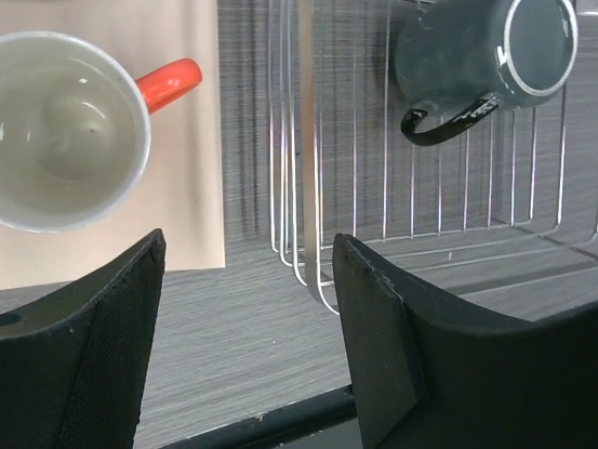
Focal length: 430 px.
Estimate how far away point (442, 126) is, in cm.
29.1
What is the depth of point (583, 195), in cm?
48.0
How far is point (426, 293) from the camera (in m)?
0.093
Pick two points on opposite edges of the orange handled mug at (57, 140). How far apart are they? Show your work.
True size ≈ 8.0 cm
Edge pixels: (40, 230), (78, 38)
Size in pixels = sqrt((78 - 40)^2 + (230 - 38)^2) = 196 px
